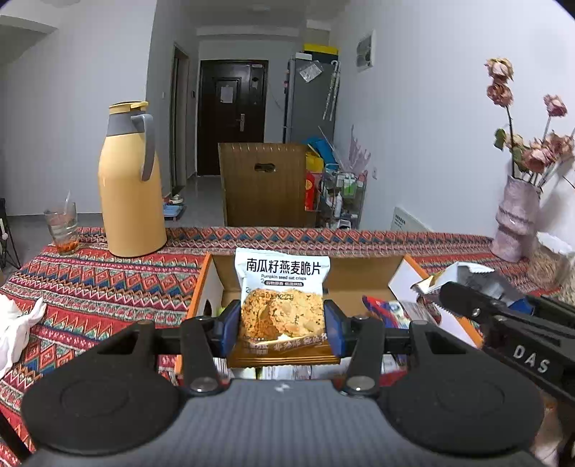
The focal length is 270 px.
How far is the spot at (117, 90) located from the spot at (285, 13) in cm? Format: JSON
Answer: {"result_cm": 251}
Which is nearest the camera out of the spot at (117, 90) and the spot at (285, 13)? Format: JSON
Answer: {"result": "spot at (117, 90)"}
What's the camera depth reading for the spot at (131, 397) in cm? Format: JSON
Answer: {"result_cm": 5}
